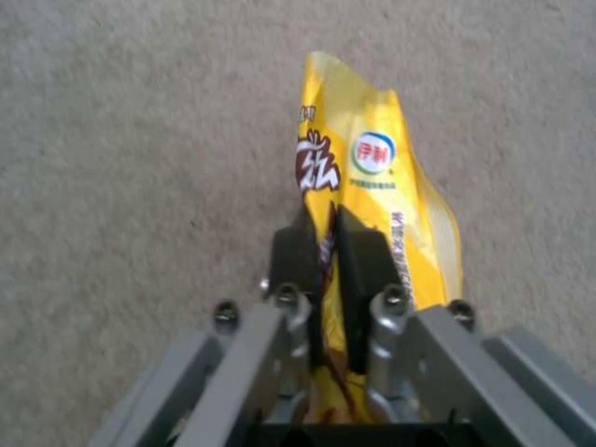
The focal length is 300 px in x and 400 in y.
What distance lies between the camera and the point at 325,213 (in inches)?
4.92
